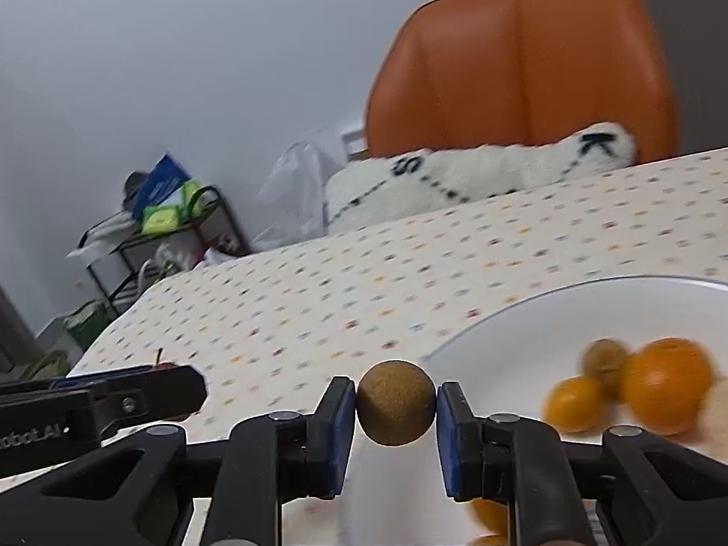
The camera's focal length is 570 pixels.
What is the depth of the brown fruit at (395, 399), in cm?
14.8
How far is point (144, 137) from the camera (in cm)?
190.5
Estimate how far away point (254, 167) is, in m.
1.898
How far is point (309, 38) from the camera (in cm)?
163.3
